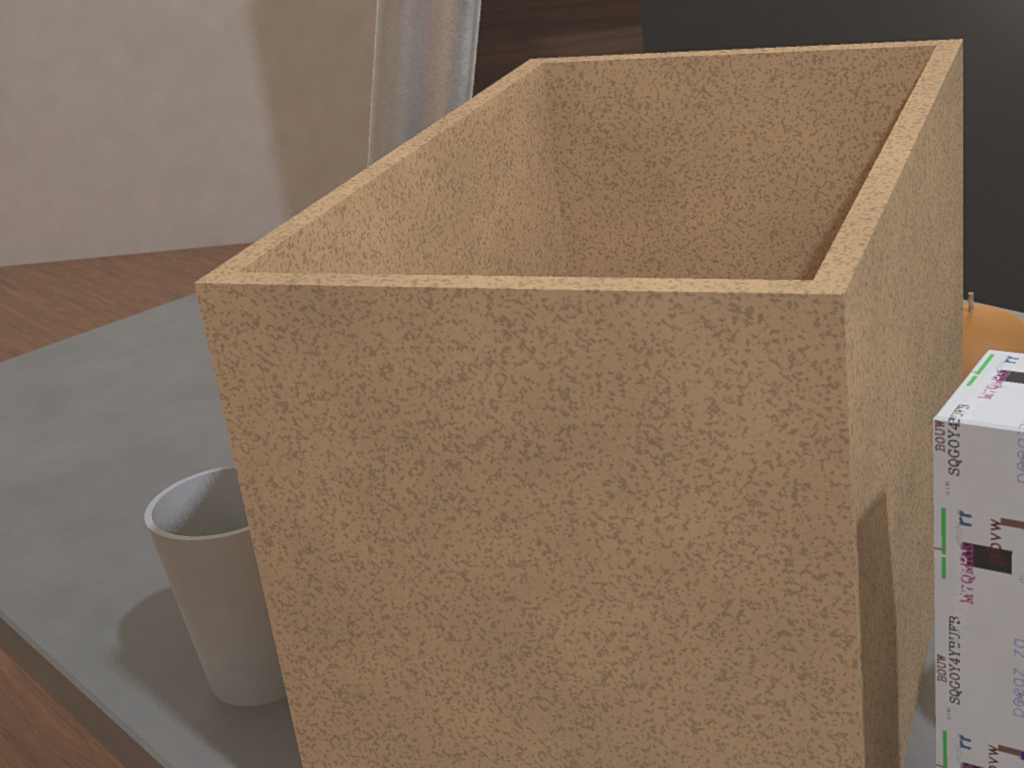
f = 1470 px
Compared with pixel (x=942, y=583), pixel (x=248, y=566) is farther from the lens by 19.7 cm.
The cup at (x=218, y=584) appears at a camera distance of 59.3 cm.
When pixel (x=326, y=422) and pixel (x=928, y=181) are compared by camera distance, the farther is pixel (x=928, y=181).
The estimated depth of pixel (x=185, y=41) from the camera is 316.6 cm.
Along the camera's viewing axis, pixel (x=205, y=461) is 85.6 cm out.
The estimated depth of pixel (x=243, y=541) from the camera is 58.6 cm.
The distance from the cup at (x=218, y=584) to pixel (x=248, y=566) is 1.4 cm.
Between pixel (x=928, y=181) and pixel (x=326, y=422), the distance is 24.1 cm.
